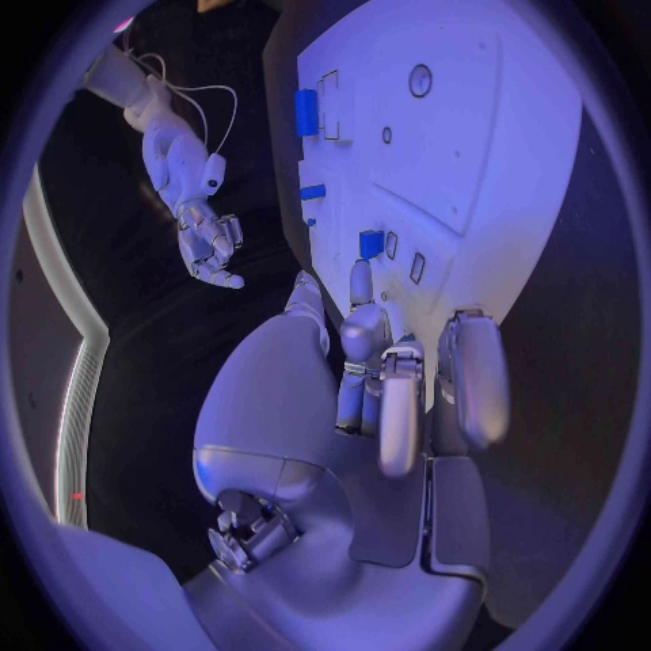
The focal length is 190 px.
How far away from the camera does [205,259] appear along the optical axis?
0.27m

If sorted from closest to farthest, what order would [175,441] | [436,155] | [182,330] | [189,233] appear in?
[436,155] < [189,233] < [175,441] < [182,330]

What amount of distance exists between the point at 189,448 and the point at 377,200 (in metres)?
0.74

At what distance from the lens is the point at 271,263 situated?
0.94 m

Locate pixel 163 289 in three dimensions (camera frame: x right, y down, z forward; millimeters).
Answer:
(-895, -167, 756)

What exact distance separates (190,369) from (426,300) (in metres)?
0.79

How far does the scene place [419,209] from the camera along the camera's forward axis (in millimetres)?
130

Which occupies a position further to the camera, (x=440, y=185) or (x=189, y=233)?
(x=189, y=233)

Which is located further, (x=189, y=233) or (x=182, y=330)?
(x=182, y=330)

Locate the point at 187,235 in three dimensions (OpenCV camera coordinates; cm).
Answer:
(-23.9, -12.6, 24.5)

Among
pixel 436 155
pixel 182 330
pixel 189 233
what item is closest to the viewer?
pixel 436 155

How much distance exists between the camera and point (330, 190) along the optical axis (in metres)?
0.24

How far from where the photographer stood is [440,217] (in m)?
0.11

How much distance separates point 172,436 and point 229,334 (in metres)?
0.39

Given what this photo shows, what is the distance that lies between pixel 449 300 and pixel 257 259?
38.00 inches

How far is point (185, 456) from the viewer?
0.45m

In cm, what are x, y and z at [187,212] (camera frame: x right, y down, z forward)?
(-23.3, -15.3, 23.0)

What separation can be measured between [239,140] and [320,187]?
2.582 feet

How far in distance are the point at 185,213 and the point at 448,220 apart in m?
0.36

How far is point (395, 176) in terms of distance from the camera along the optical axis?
13.3cm

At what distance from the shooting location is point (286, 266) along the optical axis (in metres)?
0.95

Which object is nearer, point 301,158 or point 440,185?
point 440,185

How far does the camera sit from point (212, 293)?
0.80 m
